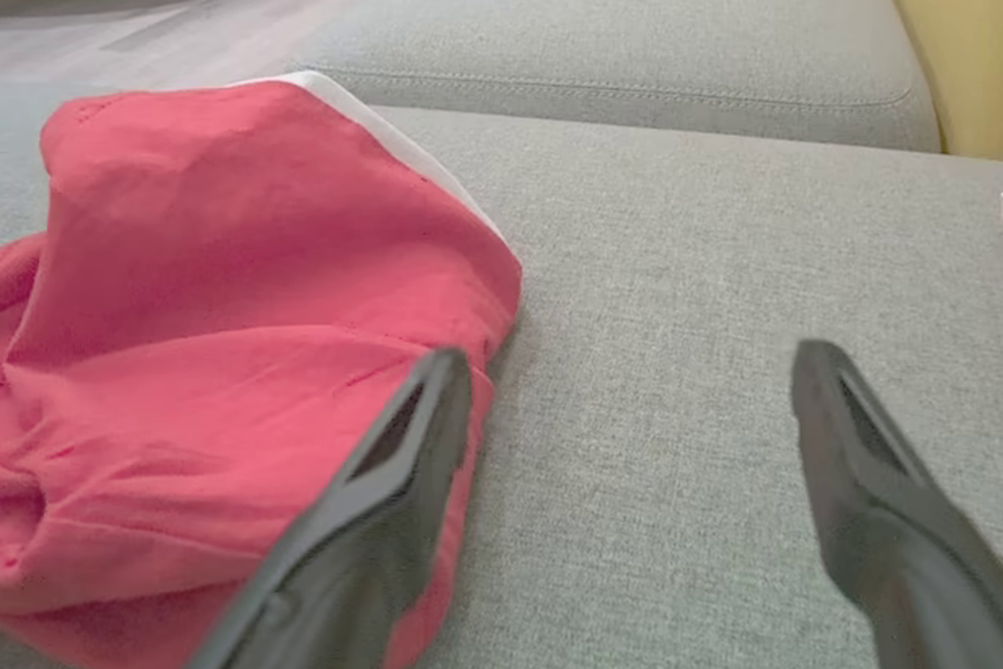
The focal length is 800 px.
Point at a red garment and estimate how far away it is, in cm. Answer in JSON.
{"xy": [49, 441], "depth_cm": 16.4}
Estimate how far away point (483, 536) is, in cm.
20.6
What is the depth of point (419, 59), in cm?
64.6
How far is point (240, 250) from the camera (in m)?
0.219
